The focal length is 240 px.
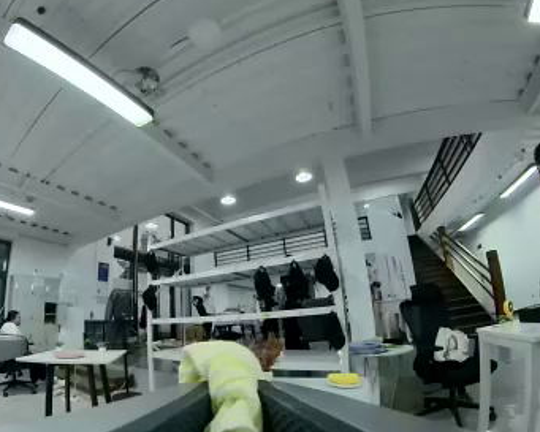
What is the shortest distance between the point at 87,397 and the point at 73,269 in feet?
9.520

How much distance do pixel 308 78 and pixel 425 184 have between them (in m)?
5.193

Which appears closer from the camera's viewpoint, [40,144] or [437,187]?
[40,144]

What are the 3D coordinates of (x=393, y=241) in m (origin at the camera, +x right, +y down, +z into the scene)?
(2.154, 0.384, 3.998)

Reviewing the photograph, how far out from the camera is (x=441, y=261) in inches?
193.61

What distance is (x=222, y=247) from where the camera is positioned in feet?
9.244

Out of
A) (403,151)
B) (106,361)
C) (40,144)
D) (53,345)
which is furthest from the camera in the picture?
(403,151)

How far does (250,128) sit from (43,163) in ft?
8.129

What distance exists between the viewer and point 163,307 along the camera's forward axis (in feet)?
17.056

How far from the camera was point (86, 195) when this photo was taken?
9.604 ft

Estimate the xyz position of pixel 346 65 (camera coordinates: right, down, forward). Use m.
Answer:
(0.664, -1.292, 1.933)

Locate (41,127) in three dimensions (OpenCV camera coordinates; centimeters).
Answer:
(-215.1, -98.5, 170.3)

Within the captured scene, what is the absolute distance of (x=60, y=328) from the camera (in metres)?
3.008

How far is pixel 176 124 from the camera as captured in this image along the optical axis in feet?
7.366

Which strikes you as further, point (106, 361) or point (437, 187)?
point (437, 187)

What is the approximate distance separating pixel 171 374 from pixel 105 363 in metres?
1.671

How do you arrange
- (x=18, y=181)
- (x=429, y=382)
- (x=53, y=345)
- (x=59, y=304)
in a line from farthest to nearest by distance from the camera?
(x=59, y=304), (x=53, y=345), (x=18, y=181), (x=429, y=382)

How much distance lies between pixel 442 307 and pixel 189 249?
2674mm

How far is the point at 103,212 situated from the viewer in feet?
10.859

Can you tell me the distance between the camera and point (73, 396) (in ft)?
5.980

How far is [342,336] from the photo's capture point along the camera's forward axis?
4.855 ft

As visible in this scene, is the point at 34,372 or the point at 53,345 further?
the point at 53,345

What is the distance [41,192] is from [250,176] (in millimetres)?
2868
